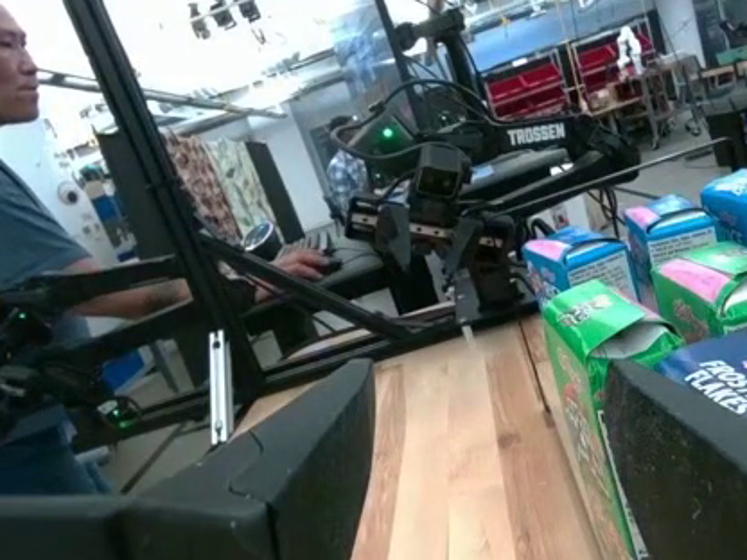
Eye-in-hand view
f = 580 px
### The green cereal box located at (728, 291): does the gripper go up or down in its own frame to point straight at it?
Go down.

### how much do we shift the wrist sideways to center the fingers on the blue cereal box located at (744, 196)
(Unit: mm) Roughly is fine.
Looks like 162 millimetres right.

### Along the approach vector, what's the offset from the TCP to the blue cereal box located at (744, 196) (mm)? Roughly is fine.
Close to 226 millimetres.

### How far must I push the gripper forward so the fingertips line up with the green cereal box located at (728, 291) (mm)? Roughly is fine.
118 millimetres more.

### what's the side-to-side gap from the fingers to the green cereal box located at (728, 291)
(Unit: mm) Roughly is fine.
Best guess: 104 millimetres right.

